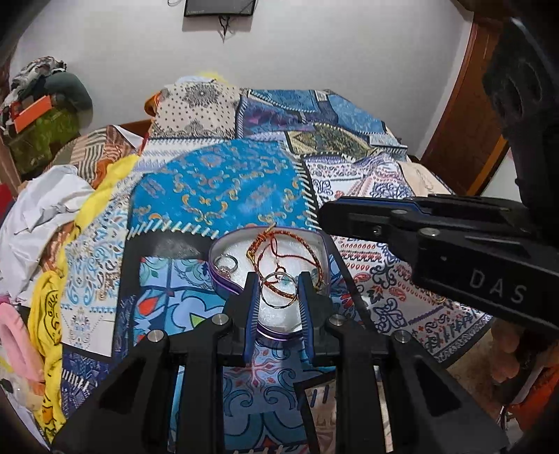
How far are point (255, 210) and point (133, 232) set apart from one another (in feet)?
0.457

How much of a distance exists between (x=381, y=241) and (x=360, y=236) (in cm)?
1.2

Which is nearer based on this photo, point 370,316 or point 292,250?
point 370,316

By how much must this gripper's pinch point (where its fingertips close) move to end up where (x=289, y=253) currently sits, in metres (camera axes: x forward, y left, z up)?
(0.053, -0.008, 0.011)

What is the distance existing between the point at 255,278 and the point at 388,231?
0.071m

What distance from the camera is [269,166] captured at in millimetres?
297

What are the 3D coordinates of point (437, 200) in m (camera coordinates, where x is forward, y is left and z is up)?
(0.101, -0.092, 0.014)

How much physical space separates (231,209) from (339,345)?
198 millimetres

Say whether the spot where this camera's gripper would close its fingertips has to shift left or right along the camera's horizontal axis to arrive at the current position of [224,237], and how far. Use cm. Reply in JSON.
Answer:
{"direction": "left", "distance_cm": 4.6}

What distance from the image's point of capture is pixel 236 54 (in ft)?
3.258

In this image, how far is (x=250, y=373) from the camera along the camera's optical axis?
5.03 inches

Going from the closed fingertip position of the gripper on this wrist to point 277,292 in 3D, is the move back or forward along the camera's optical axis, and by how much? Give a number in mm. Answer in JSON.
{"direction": "forward", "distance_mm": 26}

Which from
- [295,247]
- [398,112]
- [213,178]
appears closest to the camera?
[295,247]

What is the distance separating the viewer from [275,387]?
0.398 feet

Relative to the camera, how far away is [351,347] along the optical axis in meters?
0.064

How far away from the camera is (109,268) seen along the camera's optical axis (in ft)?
0.560

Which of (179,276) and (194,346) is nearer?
(194,346)

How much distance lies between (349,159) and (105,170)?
30.62 inches

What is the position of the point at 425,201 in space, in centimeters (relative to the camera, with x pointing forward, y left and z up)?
(10.4, -8.5, 1.4)

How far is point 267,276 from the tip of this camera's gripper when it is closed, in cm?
3.7

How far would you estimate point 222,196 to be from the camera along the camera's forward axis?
0.247 meters

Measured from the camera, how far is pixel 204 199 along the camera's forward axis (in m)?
0.233

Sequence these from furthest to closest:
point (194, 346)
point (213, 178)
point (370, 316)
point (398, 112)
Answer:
point (398, 112), point (213, 178), point (370, 316), point (194, 346)

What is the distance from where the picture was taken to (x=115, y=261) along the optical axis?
175mm

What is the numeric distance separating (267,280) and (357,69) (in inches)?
65.21

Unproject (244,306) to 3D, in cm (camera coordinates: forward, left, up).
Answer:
(8.9, 1.6, -3.6)

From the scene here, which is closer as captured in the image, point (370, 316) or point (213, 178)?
point (370, 316)
